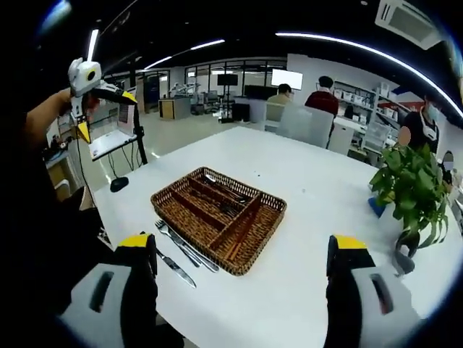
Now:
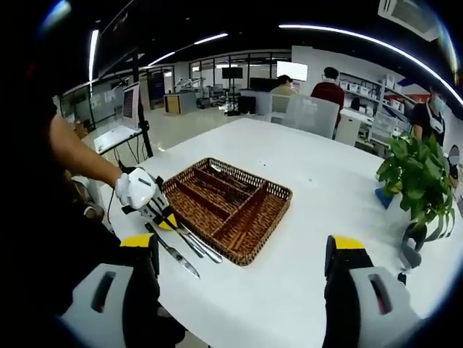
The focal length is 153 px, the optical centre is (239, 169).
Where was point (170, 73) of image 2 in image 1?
[166, 77]
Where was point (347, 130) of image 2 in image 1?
[340, 139]
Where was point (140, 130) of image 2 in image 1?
[135, 136]
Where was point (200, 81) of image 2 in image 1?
[195, 87]
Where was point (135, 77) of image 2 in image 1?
[132, 81]
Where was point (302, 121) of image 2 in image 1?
[296, 130]
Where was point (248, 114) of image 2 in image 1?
[242, 121]
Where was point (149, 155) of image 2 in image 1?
[143, 162]
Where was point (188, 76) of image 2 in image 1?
[183, 81]
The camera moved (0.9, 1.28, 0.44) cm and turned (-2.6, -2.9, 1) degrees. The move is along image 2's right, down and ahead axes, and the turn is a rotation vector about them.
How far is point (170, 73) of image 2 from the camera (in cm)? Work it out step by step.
Match in image 1: (166, 77)
Lens distortion: too large to triangulate
Depth ≈ 541.4 cm
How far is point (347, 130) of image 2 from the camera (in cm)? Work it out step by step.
Match in image 1: (340, 139)
Lens distortion: too large to triangulate
Depth ≈ 216.8 cm
